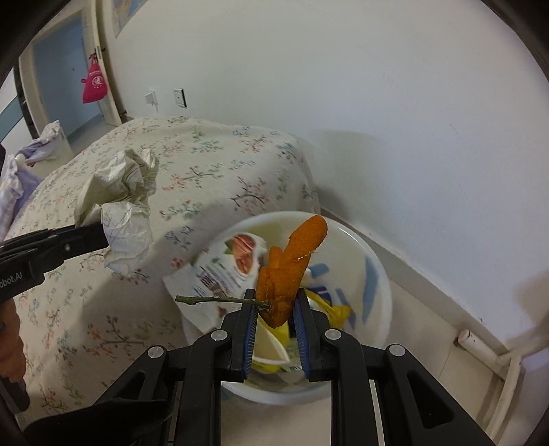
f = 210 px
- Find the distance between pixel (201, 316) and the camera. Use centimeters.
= 16.5
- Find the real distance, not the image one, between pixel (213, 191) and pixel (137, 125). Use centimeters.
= 42.5
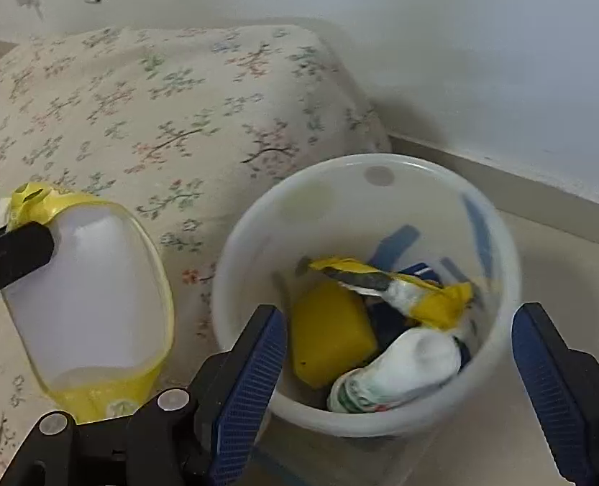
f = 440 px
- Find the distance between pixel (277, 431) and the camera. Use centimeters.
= 39.4
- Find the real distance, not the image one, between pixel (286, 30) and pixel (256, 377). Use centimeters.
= 37.8
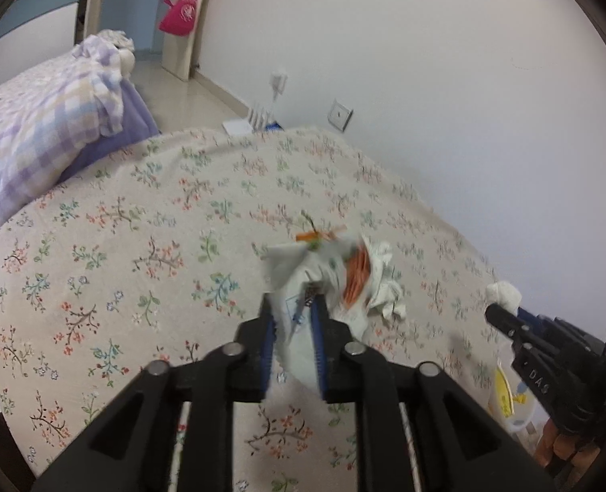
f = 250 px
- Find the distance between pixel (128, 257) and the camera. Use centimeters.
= 20.6
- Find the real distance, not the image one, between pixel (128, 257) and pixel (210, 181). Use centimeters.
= 15.1
